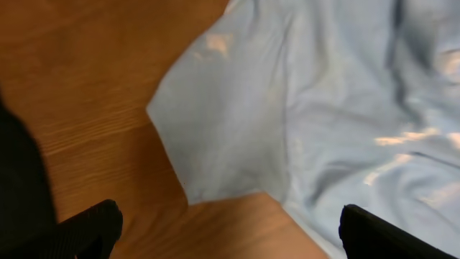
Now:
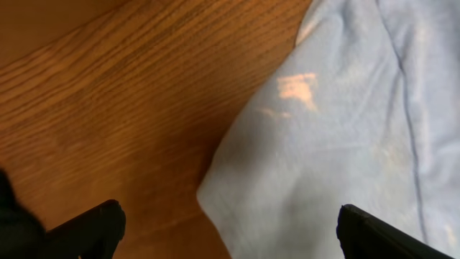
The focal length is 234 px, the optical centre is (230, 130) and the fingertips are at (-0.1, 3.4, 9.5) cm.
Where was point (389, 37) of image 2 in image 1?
[280, 20]
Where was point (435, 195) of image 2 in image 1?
[293, 119]
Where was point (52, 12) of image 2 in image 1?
out of view
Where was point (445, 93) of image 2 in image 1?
[306, 59]
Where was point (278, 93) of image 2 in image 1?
[206, 44]
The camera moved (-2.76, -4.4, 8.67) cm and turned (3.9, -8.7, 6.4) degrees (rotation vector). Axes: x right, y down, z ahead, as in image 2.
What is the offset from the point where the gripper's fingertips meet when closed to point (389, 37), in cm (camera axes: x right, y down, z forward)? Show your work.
Match in image 1: (280, 20)
Lens distortion: small
Without the rotation = (280, 20) rotated by (-3.9, 8.7, -6.4) degrees = (304, 28)
Shift in x = 304 − 389 = -85 px
Pixels from centre = 304 − 230 = 74 px
Depth = (focal length × move right − pixels from centre × move ahead) / shift = (234 × (-2.76) − 74 × 8.67) / (-85) = (-645.84 − 641.58) / (-85) = -1287.42 / (-85) = 15.1 cm
Right of the camera = (x − centre x) × depth / focal length = (389 − 230) × 15.1 / 234 = 10.3 cm
Down from the camera = (y − centre y) × depth / focal length = (37 − 130) × 15.1 / 234 = -6.0 cm
Offset = (right, down, depth) − fingertips = (10.3, -6.0, 15.1) − (-0.1, 3.4, 9.5) = (10.4, -9.4, 5.6) cm
Is that point where the fingertips would close? no
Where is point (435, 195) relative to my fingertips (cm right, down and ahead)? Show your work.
Match in image 1: (293, 119)
Lens distortion: small
Without the rotation = (293, 119) rotated by (-3.9, 8.7, -6.4) degrees = (332, 125)
Shift in x = 332 − 435 = -103 px
Pixels from centre = 332 − 230 = 102 px
Depth = (focal length × move right − pixels from centre × move ahead) / shift = (234 × (-2.76) − 102 × 8.67) / (-103) = (-645.84 − 884.34) / (-103) = -1530.18 / (-103) = 14.9 cm
Right of the camera ≈ 13.2 cm
Down from the camera ≈ 4.2 cm
Offset = (right, down, depth) − fingertips = (13.2, 4.2, 14.9) − (-0.1, 3.4, 9.5) = (13.3, 0.8, 5.4) cm
Is that point where the fingertips would close? no
